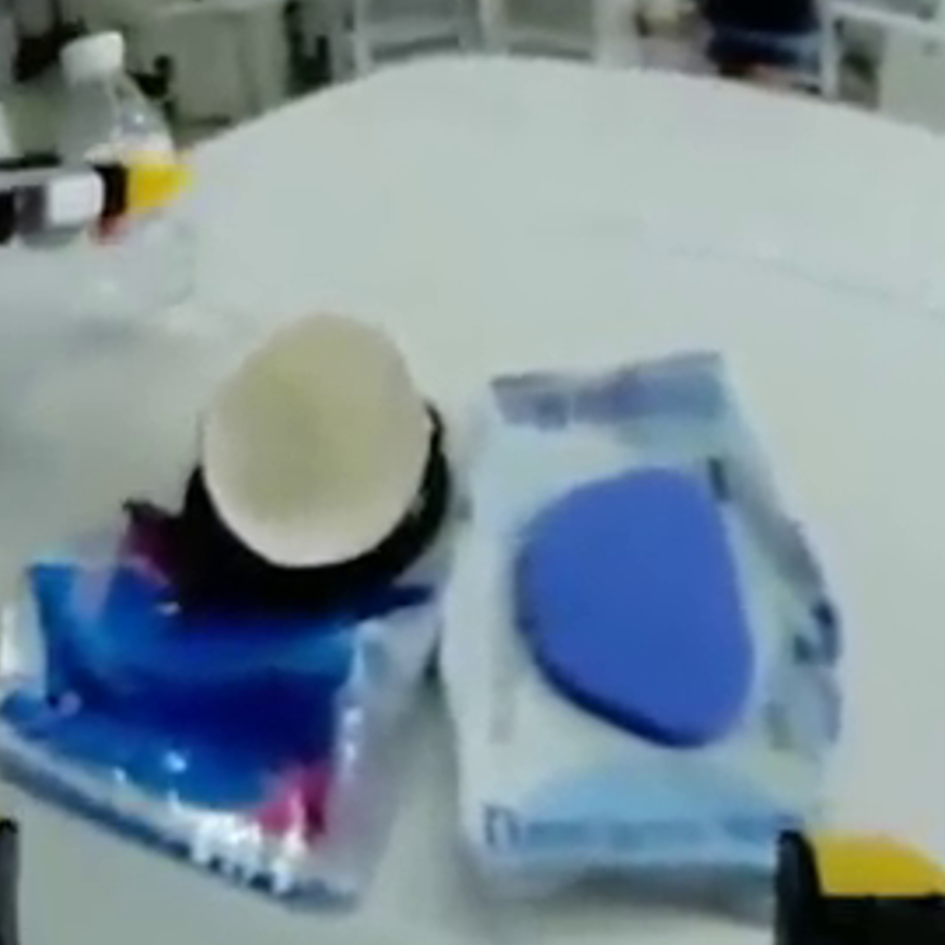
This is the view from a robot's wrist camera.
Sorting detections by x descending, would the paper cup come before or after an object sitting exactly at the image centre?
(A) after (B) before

A

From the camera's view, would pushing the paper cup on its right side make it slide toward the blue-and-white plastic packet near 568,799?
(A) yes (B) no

B

